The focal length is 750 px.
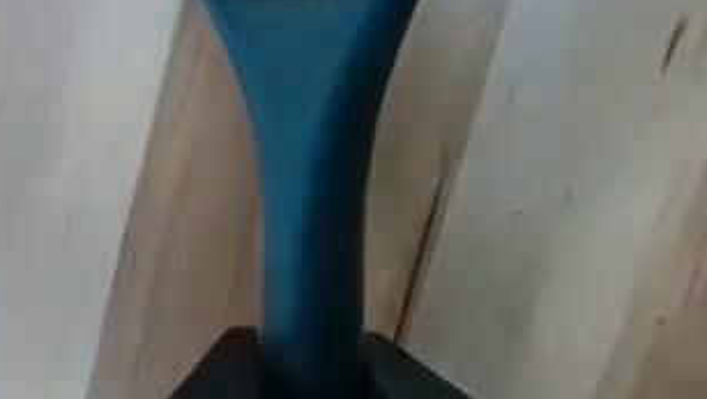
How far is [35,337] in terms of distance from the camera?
0.084m

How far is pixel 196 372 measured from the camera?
0.282 ft

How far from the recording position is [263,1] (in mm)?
80

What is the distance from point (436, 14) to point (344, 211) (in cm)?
2.2

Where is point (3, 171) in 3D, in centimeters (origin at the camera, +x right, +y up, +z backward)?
(-4.0, 0.3, -8.1)

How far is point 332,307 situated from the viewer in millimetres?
83

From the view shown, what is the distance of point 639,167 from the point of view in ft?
0.269

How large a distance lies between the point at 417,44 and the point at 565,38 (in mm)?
14

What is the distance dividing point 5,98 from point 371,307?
1.90 inches

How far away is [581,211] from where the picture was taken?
81 mm

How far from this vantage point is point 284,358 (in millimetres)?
83

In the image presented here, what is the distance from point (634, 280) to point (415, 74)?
0.032 m

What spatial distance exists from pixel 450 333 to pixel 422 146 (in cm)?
2.1

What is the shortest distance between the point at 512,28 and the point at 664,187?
0.076 ft

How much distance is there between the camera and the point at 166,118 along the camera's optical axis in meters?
0.082

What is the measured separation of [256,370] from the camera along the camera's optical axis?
3.43 inches

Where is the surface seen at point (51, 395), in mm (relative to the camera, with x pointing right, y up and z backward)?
(-37, -24, -85)

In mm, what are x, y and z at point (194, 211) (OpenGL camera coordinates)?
(-18, -1, -84)
